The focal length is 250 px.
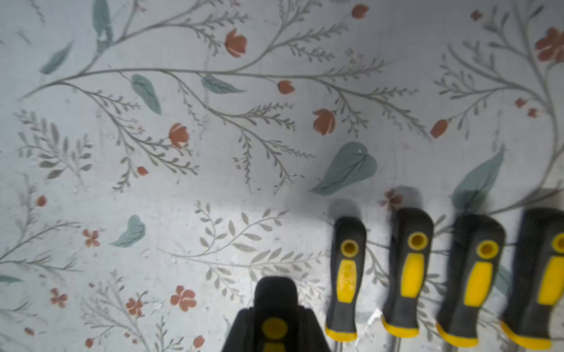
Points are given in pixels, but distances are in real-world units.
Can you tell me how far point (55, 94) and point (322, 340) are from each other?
0.182 m

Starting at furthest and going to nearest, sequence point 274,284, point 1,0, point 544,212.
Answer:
1. point 1,0
2. point 544,212
3. point 274,284

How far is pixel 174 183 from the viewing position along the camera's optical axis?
0.140 meters

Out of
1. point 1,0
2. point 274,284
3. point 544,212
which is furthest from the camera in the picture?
point 1,0

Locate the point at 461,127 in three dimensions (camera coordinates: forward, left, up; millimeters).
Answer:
(116, -83, 21)

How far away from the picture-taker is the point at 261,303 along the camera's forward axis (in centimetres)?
7.6

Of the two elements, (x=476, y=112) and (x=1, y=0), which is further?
(x=1, y=0)

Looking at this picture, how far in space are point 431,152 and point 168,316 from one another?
0.574 ft

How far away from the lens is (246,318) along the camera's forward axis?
77 millimetres

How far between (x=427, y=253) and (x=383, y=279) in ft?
0.098

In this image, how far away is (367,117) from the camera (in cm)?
12.1

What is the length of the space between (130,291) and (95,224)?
1.78 inches

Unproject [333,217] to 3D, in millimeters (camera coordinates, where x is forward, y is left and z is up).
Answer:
(131, -27, -20)

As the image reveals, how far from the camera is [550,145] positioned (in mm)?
112

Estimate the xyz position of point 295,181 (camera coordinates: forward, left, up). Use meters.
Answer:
(0.131, -0.007, -0.003)

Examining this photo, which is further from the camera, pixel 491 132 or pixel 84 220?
pixel 84 220

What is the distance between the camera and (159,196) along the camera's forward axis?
143mm

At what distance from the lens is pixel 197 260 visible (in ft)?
0.479

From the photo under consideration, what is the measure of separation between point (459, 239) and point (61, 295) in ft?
0.792

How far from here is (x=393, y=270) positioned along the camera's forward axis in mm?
120

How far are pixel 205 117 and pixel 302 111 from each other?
51mm

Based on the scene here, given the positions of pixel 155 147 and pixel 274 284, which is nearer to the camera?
pixel 274 284

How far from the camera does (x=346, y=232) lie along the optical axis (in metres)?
0.118
